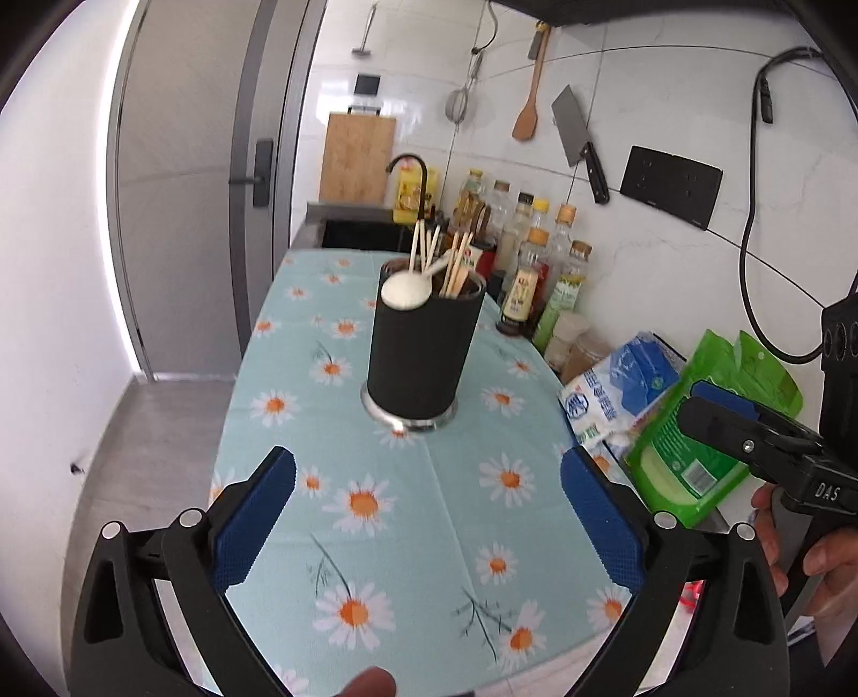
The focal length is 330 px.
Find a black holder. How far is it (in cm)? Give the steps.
Location: (418, 351)
Edges: (372, 335), (466, 355)
Apparent size = sqrt((466 - 372)**2 + (355 - 335)**2) = 96 px
Real size ~ 9.9 cm
Distance = focal length * real size / apparent size = 330 * 9.9 / 96 = 34.0 cm
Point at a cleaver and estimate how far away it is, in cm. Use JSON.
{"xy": [570, 121], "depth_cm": 48.3}
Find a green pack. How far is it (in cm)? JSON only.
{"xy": [683, 477], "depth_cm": 28.2}
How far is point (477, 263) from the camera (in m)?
0.73
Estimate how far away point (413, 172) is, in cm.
111.0
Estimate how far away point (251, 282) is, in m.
1.27
